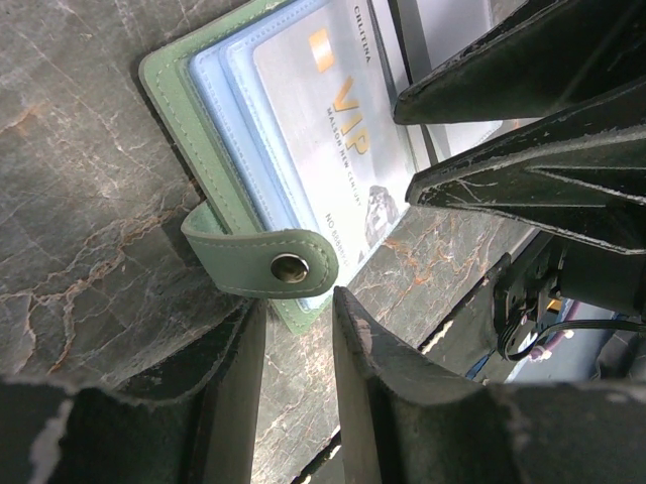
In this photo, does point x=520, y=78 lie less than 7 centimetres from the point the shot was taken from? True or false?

False.

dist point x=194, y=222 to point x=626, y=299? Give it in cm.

It's about 31.6 centimetres.

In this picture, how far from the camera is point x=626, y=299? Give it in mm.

Around 313 millimetres.

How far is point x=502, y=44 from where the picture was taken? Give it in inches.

Around 5.6 inches.

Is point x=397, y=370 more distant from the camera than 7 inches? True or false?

False.

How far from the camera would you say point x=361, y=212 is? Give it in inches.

Somewhere near 6.4 inches.

